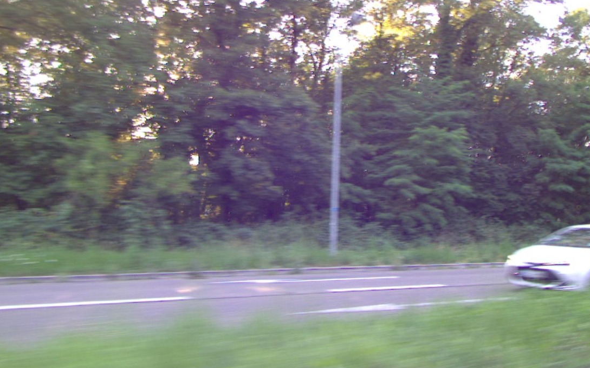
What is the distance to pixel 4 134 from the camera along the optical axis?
18.5 meters

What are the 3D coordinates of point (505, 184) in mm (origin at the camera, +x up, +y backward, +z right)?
(-49, -29217, 11472)

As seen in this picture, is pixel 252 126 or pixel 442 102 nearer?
pixel 252 126

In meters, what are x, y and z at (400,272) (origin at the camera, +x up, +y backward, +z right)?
(-2.27, -14.10, 2.79)

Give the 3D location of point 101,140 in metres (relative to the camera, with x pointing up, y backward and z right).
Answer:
(1.34, -17.34, -6.28)

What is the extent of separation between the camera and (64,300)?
8.48m

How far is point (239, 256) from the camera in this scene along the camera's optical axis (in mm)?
14223

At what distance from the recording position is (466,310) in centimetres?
597

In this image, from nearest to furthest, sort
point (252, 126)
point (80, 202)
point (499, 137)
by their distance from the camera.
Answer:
point (80, 202), point (252, 126), point (499, 137)

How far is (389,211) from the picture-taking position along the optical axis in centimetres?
2377

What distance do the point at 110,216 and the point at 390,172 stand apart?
12895mm

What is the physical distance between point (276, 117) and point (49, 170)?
344 inches

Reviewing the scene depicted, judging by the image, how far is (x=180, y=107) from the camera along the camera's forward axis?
764 inches

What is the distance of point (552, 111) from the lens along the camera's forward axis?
3228 cm

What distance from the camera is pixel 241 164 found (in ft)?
65.4

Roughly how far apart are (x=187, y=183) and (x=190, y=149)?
116 inches

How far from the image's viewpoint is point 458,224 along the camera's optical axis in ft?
85.3

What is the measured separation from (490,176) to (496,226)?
334cm

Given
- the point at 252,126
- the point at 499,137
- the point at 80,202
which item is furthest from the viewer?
the point at 499,137

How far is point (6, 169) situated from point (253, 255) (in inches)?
399

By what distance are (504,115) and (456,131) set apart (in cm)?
1118
